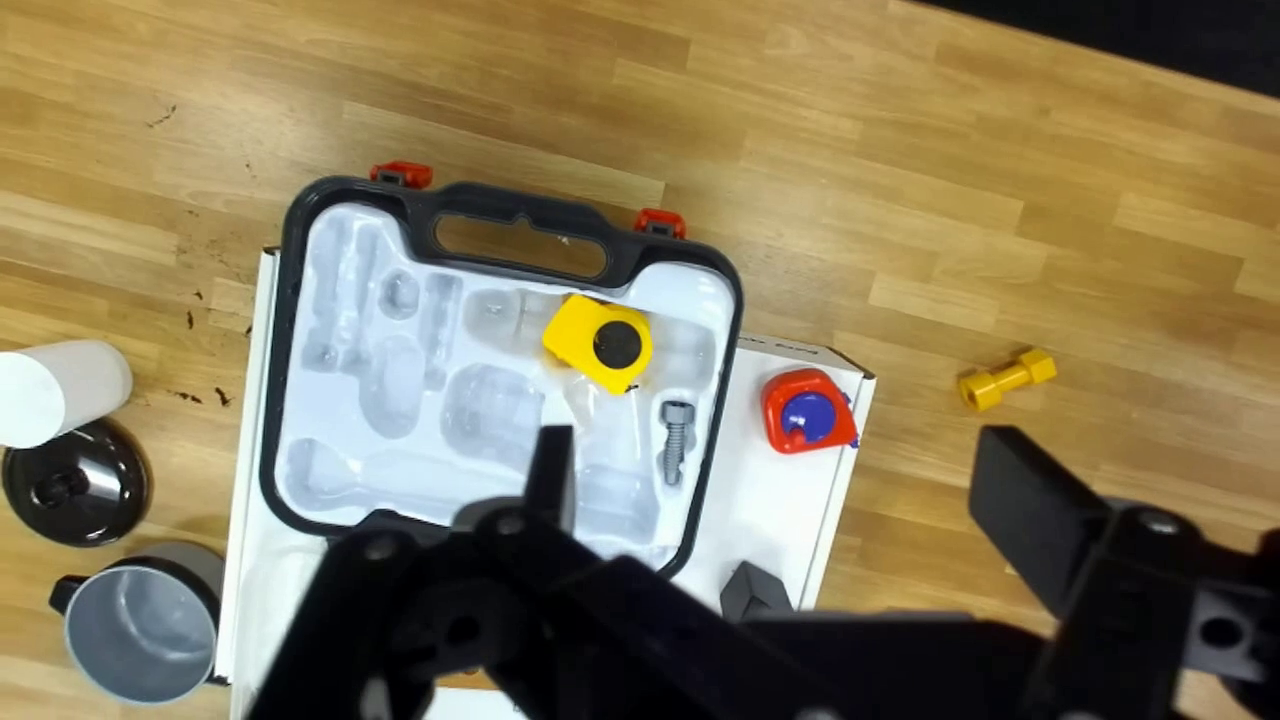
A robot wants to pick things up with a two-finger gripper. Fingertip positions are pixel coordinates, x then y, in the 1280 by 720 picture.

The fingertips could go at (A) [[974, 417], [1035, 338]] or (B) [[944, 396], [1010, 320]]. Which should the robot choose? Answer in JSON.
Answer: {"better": "A", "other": "slips"}

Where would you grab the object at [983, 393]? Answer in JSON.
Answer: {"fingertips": [[968, 413], [1032, 339]]}

